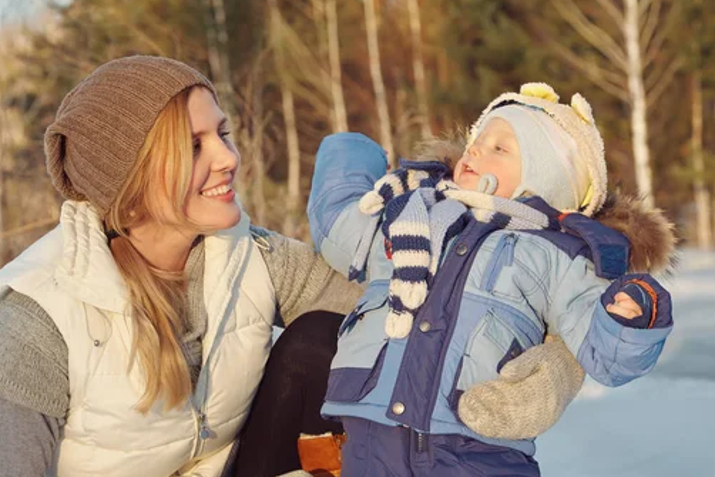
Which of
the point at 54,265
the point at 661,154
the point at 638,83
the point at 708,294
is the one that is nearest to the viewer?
the point at 54,265

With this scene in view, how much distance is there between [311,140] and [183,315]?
58.8 ft

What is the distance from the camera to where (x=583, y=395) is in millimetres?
4154

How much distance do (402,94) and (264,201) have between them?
12.5 m

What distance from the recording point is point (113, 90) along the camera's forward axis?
1746 millimetres

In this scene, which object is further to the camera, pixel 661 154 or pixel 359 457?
pixel 661 154

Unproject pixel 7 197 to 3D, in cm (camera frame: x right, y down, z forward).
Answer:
(-173, -20, 474)

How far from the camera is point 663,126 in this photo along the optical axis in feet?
51.3

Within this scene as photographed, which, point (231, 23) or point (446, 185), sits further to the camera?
point (231, 23)

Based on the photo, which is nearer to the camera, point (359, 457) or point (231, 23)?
point (359, 457)

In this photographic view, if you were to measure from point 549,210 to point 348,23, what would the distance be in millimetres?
17211

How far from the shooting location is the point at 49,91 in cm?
1396

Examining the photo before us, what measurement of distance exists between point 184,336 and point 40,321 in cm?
29

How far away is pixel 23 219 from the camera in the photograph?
165 inches

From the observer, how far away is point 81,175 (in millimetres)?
1777

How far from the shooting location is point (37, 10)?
11.0 metres

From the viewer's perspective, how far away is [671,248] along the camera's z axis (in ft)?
6.38

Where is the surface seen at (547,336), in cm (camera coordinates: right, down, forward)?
(38, 20, 189)

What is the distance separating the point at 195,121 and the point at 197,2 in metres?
15.9

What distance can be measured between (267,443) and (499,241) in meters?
0.65

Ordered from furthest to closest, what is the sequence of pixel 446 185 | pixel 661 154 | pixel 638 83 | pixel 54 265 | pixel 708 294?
pixel 661 154 > pixel 638 83 > pixel 708 294 > pixel 446 185 > pixel 54 265

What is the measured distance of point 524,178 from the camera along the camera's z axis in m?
2.00

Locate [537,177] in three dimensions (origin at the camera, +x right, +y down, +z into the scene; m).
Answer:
(0.38, -0.13, 2.00)
